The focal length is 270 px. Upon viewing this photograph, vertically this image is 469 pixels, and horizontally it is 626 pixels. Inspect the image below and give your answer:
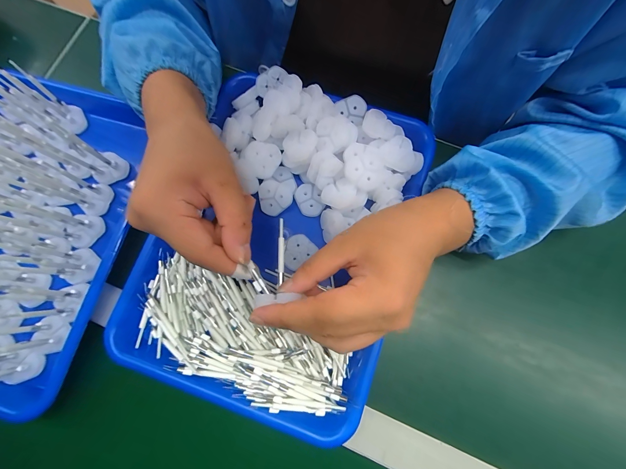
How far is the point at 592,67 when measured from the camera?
203 mm

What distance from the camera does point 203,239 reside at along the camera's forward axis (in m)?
0.182

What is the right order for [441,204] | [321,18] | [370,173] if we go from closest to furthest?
[441,204]
[370,173]
[321,18]

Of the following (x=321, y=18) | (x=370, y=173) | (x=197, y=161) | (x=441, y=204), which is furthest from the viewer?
(x=321, y=18)

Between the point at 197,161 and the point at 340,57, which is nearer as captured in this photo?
the point at 197,161

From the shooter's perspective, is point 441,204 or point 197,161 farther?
point 441,204

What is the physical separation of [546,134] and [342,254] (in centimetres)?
20.3

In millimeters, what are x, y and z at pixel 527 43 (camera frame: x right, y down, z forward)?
(165, -147, 205)

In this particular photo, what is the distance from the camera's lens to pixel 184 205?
0.174 meters

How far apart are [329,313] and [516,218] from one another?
0.538 feet

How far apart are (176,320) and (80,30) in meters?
0.424

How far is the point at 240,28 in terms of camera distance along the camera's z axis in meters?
0.305

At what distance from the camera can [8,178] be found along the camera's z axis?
0.309 metres

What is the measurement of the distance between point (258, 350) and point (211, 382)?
50mm

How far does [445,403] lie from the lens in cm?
27.2

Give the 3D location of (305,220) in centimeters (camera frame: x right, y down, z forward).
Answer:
(-0.8, -1.5, 30.1)

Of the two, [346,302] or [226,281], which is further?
[226,281]

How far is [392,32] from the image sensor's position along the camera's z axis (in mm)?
290

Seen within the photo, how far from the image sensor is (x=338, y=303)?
0.552 ft

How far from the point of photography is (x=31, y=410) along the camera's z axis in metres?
0.236

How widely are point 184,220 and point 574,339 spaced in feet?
1.214

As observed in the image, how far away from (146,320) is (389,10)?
0.404 m

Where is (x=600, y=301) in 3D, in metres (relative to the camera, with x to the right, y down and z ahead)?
(0.290, 0.068, 0.270)
